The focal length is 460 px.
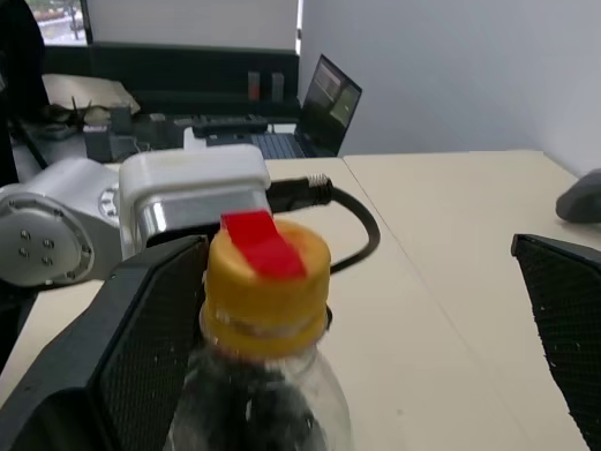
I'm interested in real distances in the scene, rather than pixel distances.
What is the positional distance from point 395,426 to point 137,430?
301 millimetres

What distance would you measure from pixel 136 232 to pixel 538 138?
825 mm

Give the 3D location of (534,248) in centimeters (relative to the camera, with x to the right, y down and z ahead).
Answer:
(4.9, 0.5, 9.4)

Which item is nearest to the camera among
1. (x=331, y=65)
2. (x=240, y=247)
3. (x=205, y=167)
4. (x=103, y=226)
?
(x=240, y=247)

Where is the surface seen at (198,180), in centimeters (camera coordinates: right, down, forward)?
(-3.0, -1.3, 13.5)

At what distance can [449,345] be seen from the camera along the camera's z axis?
1.312 feet

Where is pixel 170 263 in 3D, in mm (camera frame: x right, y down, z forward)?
(-23, 7, 81)

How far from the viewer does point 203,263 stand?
0.09 metres

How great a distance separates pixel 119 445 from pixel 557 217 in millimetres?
656

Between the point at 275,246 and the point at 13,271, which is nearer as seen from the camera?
the point at 275,246

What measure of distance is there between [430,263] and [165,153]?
40.7cm

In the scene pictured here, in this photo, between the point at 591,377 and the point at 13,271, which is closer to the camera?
the point at 591,377

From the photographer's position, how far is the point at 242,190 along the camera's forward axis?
14.1cm

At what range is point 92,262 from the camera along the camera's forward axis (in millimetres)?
239

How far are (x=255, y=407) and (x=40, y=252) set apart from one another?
0.582 ft

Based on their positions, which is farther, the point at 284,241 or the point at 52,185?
the point at 52,185

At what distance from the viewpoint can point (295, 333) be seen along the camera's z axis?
0.10m

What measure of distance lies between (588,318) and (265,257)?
59 mm

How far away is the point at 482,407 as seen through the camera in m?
0.35

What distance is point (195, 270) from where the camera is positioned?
3.57 inches

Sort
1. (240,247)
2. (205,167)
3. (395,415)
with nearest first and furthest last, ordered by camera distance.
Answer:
(240,247) → (205,167) → (395,415)

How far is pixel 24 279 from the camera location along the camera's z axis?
0.805ft

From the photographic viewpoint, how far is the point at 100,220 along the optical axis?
221 millimetres
